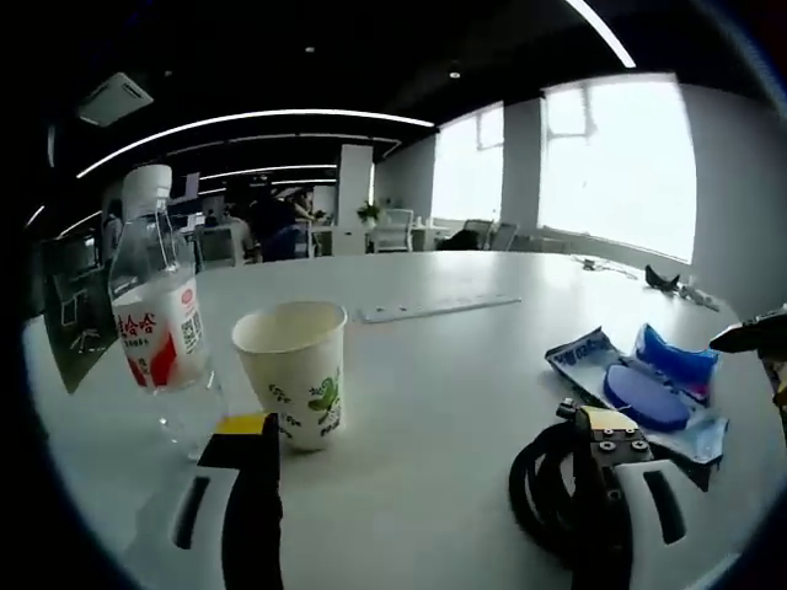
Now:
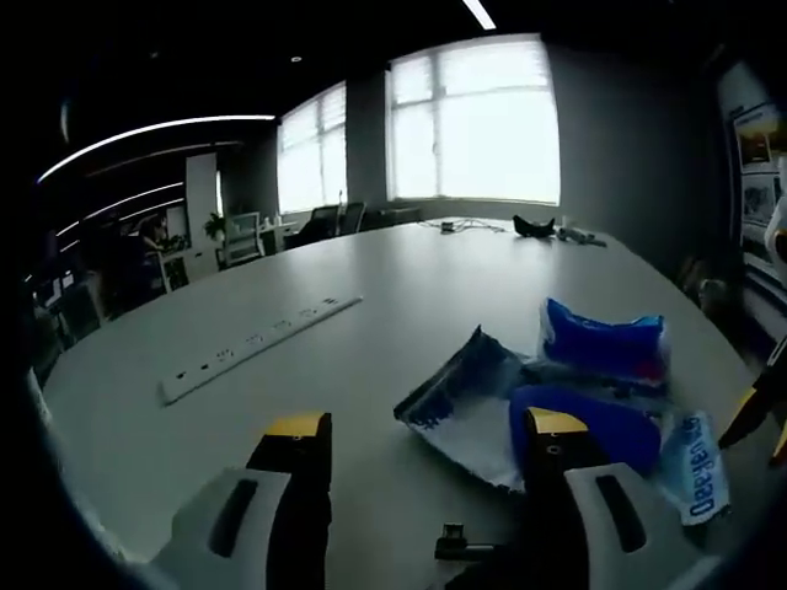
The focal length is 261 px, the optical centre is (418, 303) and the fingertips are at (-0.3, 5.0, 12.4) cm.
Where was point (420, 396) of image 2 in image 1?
[561, 350]
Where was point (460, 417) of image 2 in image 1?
[580, 366]
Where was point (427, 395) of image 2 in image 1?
[564, 351]
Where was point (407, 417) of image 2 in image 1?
[552, 357]
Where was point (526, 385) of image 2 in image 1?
[618, 365]
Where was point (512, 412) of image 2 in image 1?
[606, 376]
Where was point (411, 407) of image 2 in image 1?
[555, 354]
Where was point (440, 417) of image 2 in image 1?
[569, 363]
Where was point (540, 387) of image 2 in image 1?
[626, 367]
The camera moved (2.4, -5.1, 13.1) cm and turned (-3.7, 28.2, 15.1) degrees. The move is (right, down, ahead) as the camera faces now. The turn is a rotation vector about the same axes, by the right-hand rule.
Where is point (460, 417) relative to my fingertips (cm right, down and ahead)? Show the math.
Same point in image 1: (580, 366)
Lens distortion: noticeable, but triangulation still works here
With the camera's turn undone = (580, 366) rotated by (3.7, -28.2, -15.1) degrees = (442, 318)
Shift in y = 318 - 417 = -99 px
Pixels from centre = 318 - 303 = 15 px
Depth = (focal length * move down - pixels from centre * move ahead) / shift = (261 * (-5.1) - 15 * 13.1) / (-99) = (-1331.1 - 196.5) / (-99) = -1527.6 / (-99) = 15.4 cm
Right of the camera ≈ 2.7 cm
Down from the camera ≈ 7.3 cm
Offset = (right, down, depth) - fingertips = (2.7, 7.3, 15.4) - (-0.3, 5.0, 12.4) = (3.0, 2.3, 3.0) cm
Between the fingers? no
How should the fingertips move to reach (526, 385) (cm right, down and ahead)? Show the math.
Same point in image 1: (618, 365)
Lens distortion: too large to triangulate
Estimated depth ≈ 16.7 cm
Right of the camera ≈ 7.7 cm
Down from the camera ≈ 5.8 cm
Offset = (right, down, depth) - fingertips = (7.7, 5.8, 16.7) - (-0.3, 5.0, 12.4) = (8.0, 0.8, 4.3) cm
Between the fingers? no
